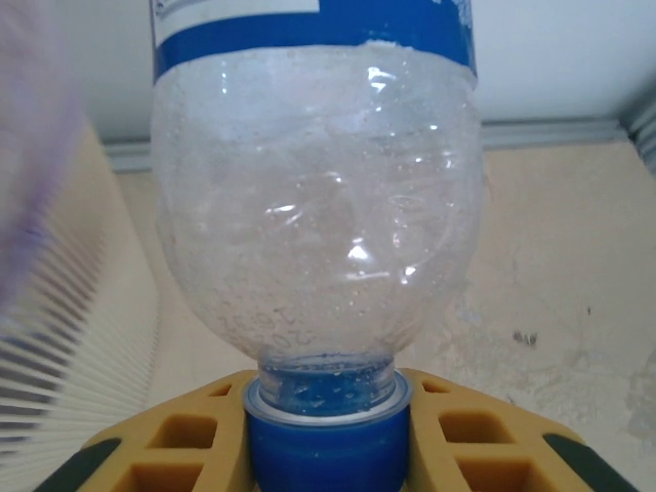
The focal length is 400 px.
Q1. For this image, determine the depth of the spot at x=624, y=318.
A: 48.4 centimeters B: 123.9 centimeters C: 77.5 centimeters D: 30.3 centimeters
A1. A

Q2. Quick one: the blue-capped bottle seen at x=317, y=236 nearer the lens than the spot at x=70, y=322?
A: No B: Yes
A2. B

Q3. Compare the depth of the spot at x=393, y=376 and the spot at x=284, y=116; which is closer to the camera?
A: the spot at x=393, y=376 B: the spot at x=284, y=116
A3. B

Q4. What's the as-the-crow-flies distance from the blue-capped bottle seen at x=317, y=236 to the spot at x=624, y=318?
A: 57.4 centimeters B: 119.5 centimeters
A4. A

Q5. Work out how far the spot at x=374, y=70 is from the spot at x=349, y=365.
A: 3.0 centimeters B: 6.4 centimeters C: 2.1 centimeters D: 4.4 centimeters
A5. D

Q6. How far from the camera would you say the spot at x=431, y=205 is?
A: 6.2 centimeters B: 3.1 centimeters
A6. A

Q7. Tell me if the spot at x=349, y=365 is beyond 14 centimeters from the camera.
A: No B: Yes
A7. A

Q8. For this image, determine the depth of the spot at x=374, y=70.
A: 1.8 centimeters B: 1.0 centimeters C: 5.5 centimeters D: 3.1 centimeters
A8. C

